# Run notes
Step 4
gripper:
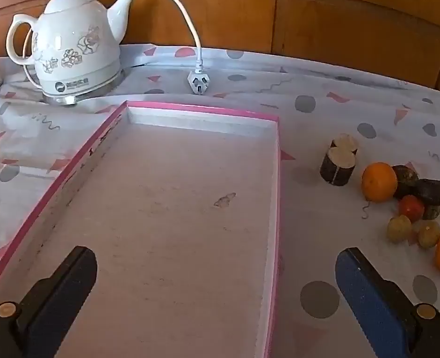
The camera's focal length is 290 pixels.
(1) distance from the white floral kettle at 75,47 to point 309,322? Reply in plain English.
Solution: The direct distance between the white floral kettle at 75,47 and point 309,322 works out to 16.8 inches.
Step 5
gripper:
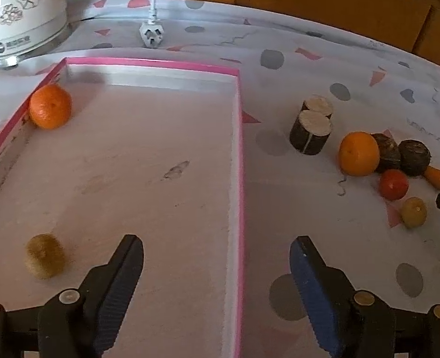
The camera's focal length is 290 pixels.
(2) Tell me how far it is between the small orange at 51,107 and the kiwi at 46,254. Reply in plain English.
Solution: The straight-line distance between the small orange at 51,107 and the kiwi at 46,254 is 5.1 inches.
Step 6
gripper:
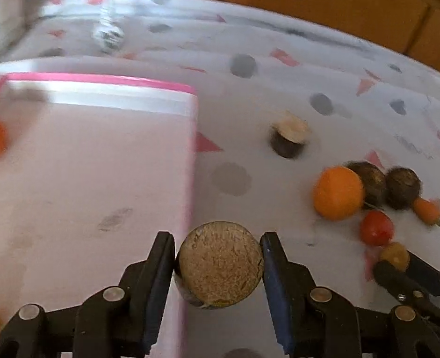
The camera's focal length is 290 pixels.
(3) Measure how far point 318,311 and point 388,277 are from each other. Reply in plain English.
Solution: The direct distance between point 318,311 and point 388,277 works out to 5.7 inches.
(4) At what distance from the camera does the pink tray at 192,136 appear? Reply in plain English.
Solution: The pink tray at 192,136 sits 7.5 inches from the camera.
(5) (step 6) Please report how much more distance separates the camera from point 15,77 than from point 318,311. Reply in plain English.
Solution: From the viewpoint, point 15,77 is farther than point 318,311 by approximately 5.1 inches.
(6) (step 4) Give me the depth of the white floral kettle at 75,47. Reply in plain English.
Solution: The white floral kettle at 75,47 appears at a camera distance of 13.5 inches.
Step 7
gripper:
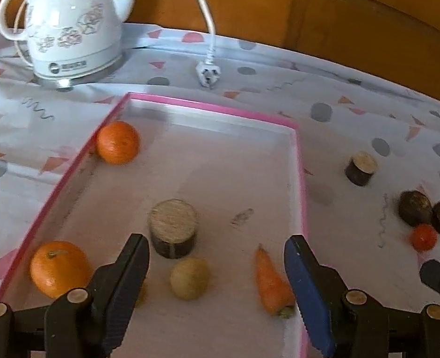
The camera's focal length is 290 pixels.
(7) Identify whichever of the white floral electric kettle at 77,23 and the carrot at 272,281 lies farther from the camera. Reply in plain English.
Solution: Of the white floral electric kettle at 77,23 and the carrot at 272,281, the one farther from the camera is the white floral electric kettle.
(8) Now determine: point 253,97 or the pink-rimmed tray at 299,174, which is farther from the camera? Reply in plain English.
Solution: For point 253,97 versus the pink-rimmed tray at 299,174, the deeper object is point 253,97.
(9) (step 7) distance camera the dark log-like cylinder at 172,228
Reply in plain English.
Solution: The camera sees the dark log-like cylinder at 172,228 at a depth of 7.4 inches.
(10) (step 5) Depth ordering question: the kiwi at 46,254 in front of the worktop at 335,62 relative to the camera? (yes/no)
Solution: Yes
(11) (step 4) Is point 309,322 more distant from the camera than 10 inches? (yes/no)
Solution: No
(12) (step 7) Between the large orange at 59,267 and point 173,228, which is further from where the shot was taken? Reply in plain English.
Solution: Seen from the camera, of point 173,228 and the large orange at 59,267 the further one is point 173,228.
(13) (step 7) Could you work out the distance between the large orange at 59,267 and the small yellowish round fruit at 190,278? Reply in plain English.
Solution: The distance of the large orange at 59,267 from the small yellowish round fruit at 190,278 is about 3.2 inches.
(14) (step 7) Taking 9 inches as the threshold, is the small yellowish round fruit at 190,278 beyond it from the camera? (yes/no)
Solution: No
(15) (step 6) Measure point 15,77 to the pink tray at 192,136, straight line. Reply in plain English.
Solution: Point 15,77 and the pink tray at 192,136 sit about 7.1 inches from each other.
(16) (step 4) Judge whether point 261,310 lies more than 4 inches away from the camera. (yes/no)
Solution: Yes
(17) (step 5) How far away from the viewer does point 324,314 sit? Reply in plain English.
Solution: The distance between the camera and point 324,314 comes out to 2.9 inches.
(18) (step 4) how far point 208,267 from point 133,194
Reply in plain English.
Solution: distance from point 208,267 to point 133,194 is roughly 4.0 inches
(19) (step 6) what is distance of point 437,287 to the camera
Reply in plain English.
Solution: The distance from the camera to point 437,287 is 6.3 inches.
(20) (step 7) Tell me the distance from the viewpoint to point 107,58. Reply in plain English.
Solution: Looking through the camera, point 107,58 is about 14.2 inches away.
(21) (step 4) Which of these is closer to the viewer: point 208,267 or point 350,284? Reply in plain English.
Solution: Comparing how far point 208,267 and point 350,284 are from the camera, the nearer is point 350,284.
